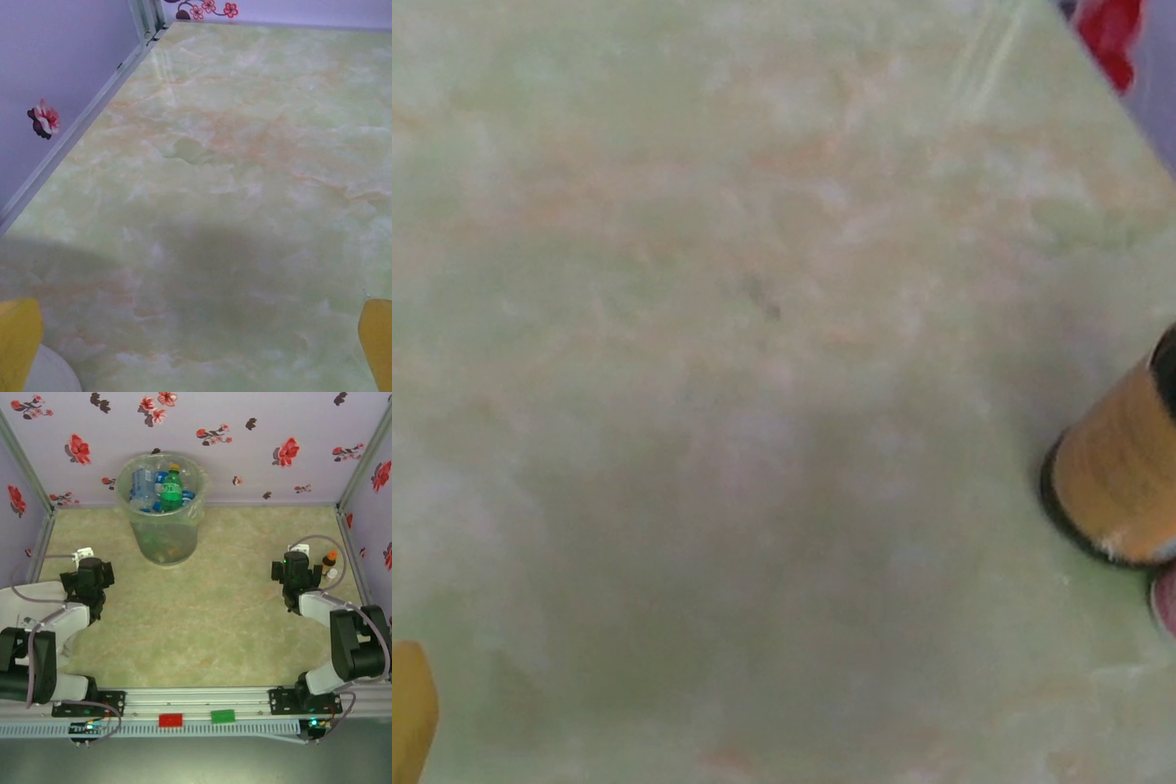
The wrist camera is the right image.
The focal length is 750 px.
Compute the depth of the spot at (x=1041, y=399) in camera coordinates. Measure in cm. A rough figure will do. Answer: about 23 centimetres
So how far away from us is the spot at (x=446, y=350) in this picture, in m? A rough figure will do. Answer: about 0.20 metres
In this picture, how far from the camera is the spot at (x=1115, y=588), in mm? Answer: about 203 millimetres
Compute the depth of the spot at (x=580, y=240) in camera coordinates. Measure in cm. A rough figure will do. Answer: about 23 centimetres
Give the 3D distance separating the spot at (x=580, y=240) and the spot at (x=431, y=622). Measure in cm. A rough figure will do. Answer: about 12 centimetres
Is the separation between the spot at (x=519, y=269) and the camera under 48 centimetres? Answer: yes
